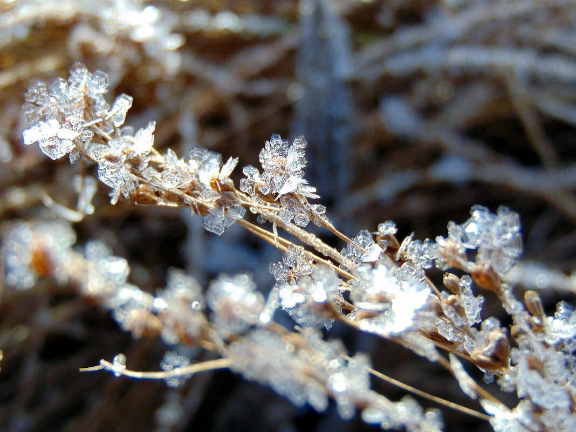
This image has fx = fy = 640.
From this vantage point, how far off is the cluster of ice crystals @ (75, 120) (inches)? 2.0
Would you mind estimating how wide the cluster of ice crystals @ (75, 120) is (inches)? 0.3
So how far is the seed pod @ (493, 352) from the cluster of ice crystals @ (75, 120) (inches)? 1.5
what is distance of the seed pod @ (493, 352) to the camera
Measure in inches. 2.0
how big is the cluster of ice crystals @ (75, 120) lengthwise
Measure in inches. 0.4
